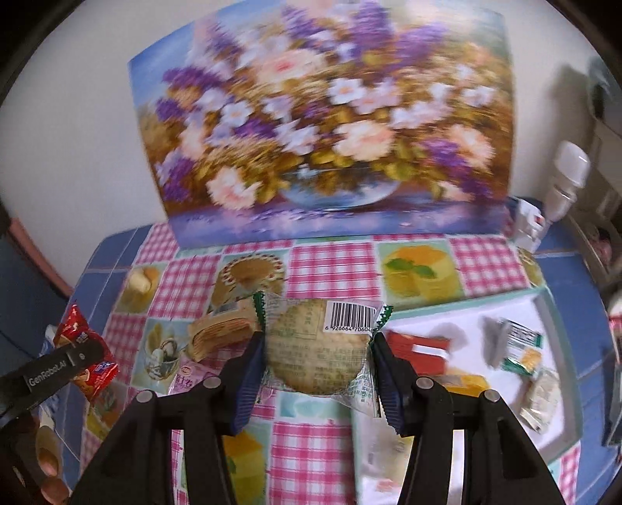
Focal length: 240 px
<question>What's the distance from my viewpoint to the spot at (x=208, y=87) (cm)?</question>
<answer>Maybe 23.0 centimeters.</answer>
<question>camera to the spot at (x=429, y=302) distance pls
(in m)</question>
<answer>It's 0.275 meters away.</answer>
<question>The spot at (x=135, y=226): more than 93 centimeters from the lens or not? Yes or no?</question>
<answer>no</answer>
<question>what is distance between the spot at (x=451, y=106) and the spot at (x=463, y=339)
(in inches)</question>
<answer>About 11.7 inches, straight-line.</answer>
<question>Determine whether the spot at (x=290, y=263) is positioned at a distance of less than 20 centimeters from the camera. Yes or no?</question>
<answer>no</answer>
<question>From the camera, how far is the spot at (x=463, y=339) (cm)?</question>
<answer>23.5 centimeters.</answer>
